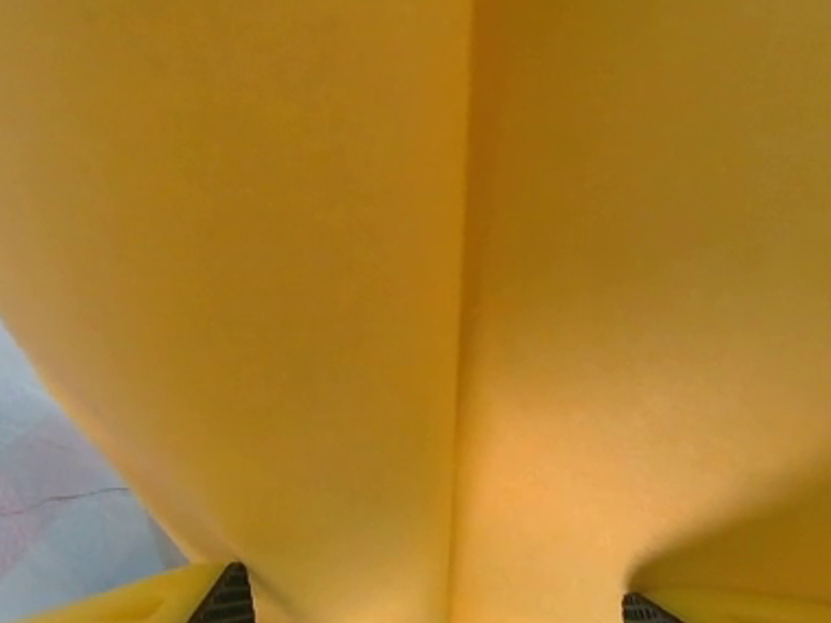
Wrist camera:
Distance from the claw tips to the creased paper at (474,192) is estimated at 4.9 cm.
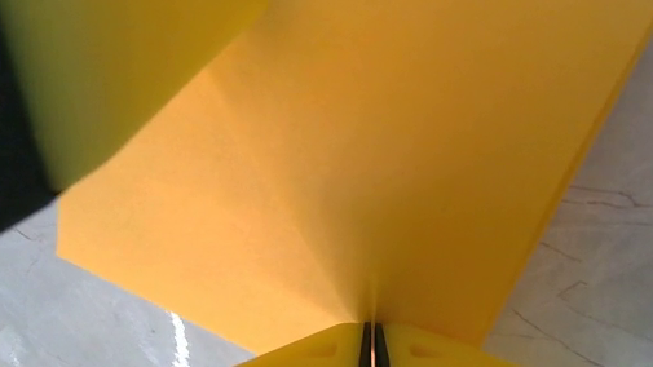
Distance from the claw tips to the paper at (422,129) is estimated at 4.4 cm.
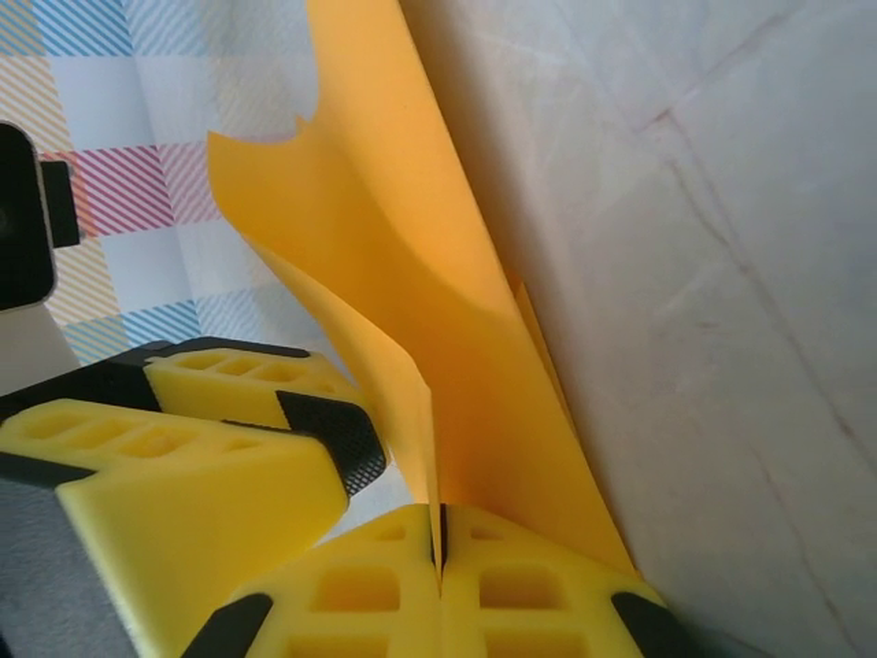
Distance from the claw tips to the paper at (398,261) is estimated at 4.8 cm.
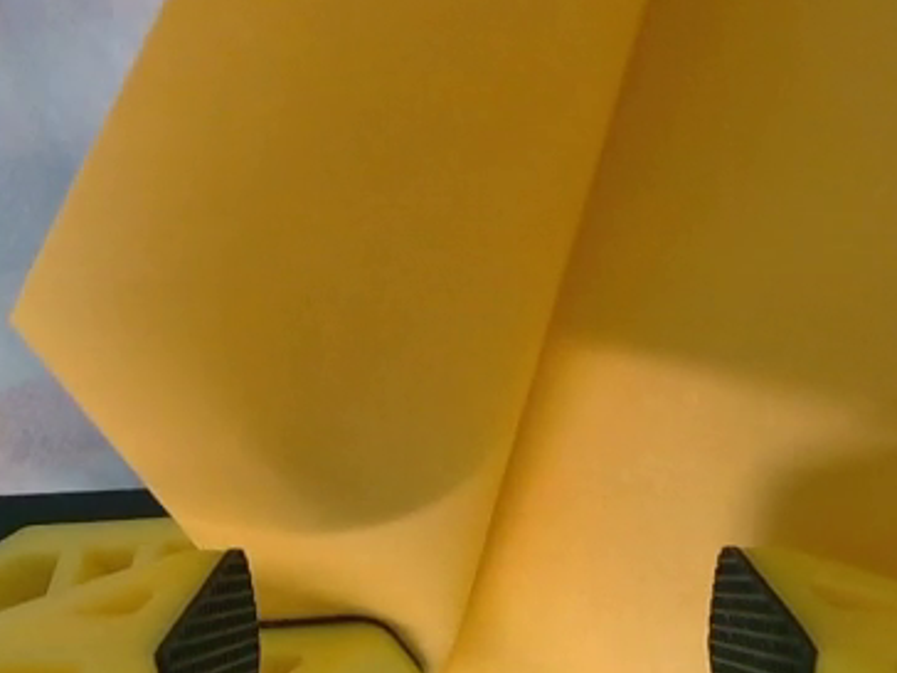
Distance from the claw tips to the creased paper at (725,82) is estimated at 5.3 cm.
